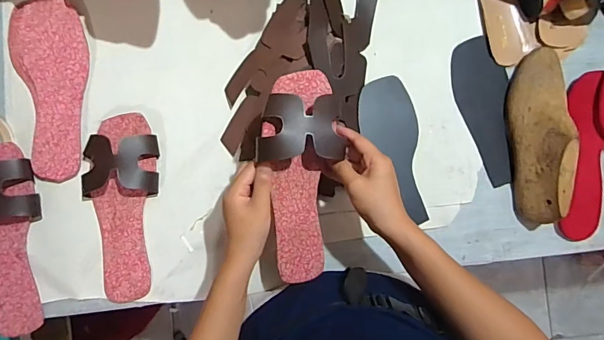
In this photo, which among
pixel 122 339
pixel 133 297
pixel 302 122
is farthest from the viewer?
pixel 122 339

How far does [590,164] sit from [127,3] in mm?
691

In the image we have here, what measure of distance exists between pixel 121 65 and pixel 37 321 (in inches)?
13.77

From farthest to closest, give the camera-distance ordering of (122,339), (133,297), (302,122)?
(122,339) > (133,297) > (302,122)

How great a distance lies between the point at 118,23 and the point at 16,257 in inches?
13.33

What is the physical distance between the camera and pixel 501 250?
0.56 metres

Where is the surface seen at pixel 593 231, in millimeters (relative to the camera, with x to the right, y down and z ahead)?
(406, 86, 564)

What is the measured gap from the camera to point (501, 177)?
0.57 m

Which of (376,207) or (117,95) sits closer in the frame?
(376,207)

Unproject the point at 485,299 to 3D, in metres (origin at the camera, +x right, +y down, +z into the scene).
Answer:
(0.185, 0.130, 0.407)

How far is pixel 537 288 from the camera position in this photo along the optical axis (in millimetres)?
1338

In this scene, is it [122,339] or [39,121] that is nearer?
[39,121]

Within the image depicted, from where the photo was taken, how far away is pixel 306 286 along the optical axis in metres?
0.49

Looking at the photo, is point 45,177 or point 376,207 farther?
point 45,177

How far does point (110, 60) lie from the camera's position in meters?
0.56

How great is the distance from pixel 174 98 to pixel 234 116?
0.289 feet

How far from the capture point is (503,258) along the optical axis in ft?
1.83

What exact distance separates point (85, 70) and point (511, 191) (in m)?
0.61

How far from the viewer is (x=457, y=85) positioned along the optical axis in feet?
1.90

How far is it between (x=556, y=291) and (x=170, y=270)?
1345 mm

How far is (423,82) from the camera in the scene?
575mm

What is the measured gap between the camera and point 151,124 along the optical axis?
54.8 centimetres

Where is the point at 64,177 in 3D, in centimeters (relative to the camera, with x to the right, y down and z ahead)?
(-31.2, 1.0, 53.2)
